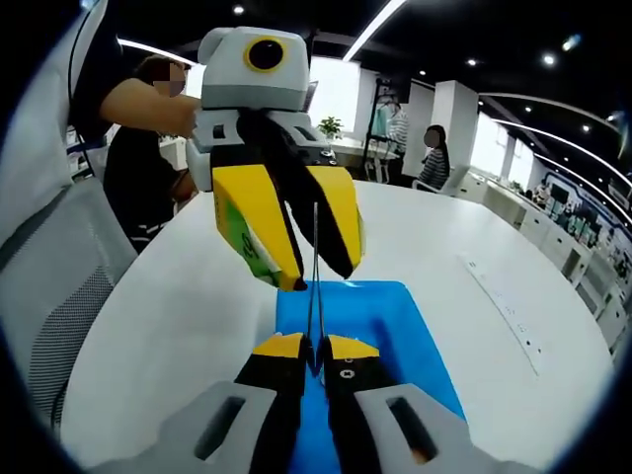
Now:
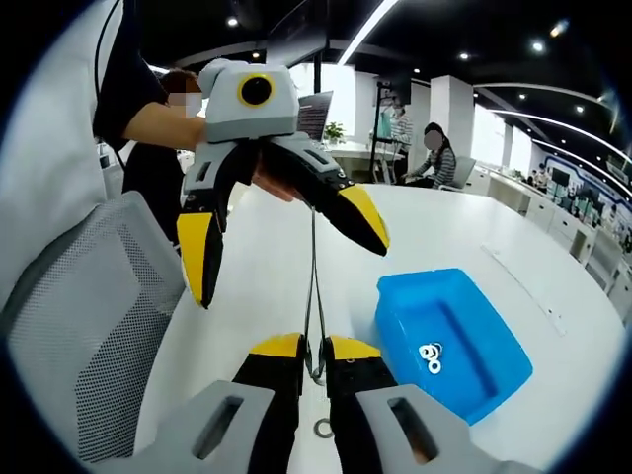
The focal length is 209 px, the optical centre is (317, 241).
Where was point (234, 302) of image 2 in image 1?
[162, 290]
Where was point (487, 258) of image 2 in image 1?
[460, 270]
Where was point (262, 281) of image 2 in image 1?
[192, 272]
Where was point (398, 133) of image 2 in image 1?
[393, 132]
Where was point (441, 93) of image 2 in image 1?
[445, 98]
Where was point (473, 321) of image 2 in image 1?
[410, 351]
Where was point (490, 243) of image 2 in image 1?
[468, 253]
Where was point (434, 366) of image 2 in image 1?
hidden
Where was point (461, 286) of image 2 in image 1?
[399, 304]
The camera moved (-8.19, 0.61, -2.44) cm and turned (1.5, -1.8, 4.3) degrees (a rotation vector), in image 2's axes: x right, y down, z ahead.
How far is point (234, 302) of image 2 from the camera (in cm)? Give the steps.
In image 1: (162, 290)
Lens distortion: too large to triangulate
Depth ≈ 23.5 cm
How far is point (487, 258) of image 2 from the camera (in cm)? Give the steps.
In image 1: (460, 270)
Lens distortion: too large to triangulate
Depth ≈ 32.8 cm
